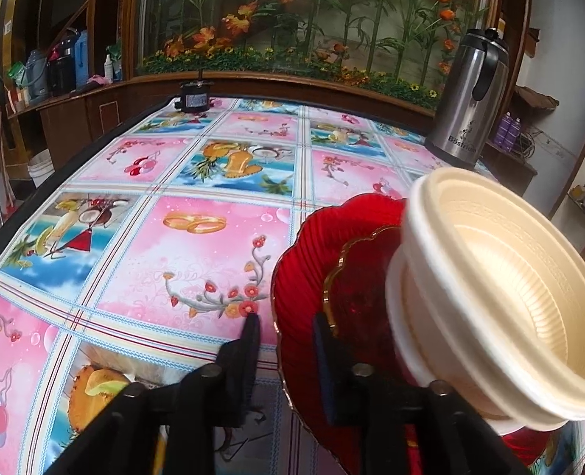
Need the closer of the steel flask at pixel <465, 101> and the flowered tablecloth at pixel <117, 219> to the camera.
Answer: the flowered tablecloth
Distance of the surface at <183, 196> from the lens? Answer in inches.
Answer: 9.0 inches
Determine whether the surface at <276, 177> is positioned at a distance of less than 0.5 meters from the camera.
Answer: yes
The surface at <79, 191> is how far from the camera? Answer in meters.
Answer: 0.218 meters
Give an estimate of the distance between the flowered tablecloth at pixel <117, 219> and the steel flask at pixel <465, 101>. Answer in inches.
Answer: 22.8 inches
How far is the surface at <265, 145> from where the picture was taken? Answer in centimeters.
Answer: 33.8 centimeters
